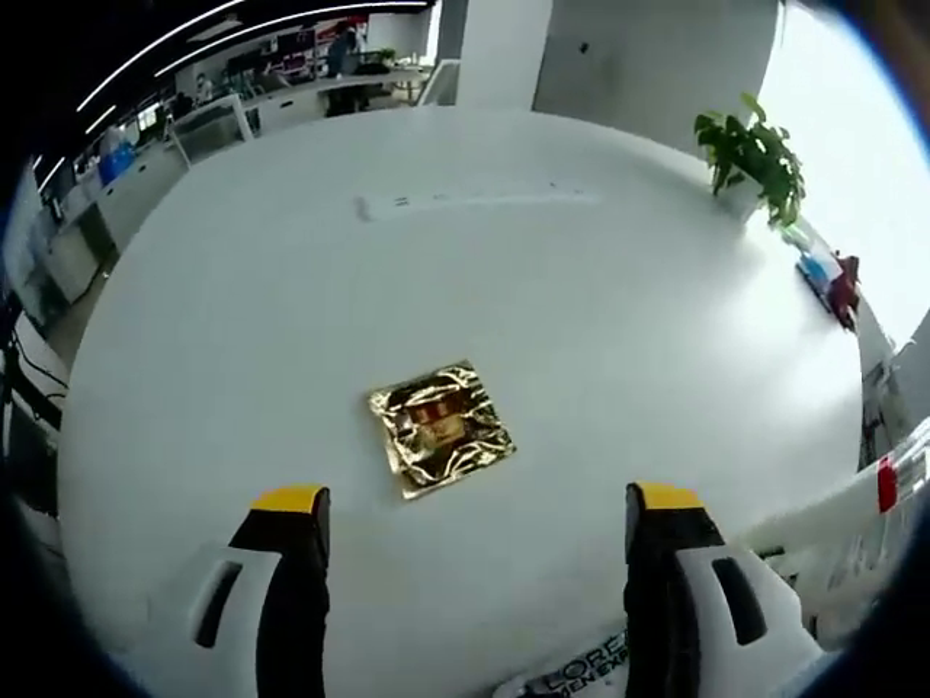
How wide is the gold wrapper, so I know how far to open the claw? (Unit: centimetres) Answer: 6.2
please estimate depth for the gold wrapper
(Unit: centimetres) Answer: 15.8
